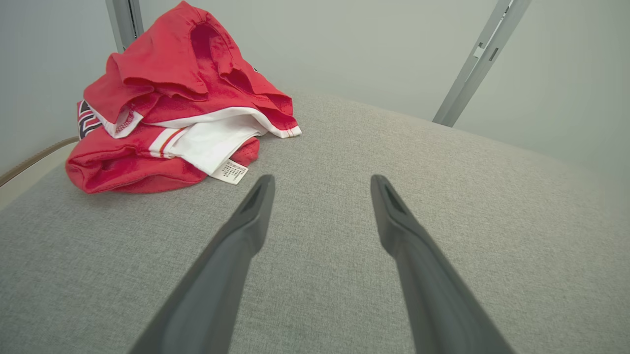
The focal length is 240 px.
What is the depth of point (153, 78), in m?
0.21
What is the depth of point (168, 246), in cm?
18.9
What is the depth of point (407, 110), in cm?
76.9
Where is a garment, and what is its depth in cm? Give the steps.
Location: (173, 107)
Edges: (83, 190), (247, 62)
Span in the image = sqrt((247 - 83)^2 + (190 - 62)^2) = 208 px
True span: about 20.3 cm
Distance = focal length * true span / span in the image = 240 * 20.3 / 208 = 23.4 cm
